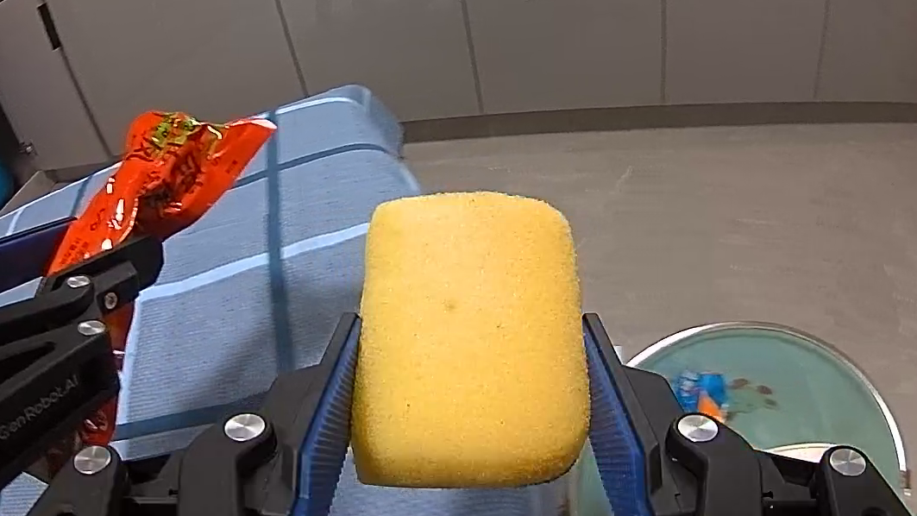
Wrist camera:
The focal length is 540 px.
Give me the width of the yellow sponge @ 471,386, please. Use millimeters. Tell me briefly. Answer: Around 48 mm across.
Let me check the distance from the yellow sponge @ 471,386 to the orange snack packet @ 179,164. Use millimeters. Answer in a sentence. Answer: The distance is about 136 mm.
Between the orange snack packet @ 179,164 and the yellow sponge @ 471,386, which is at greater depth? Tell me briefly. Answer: Looks like the orange snack packet.
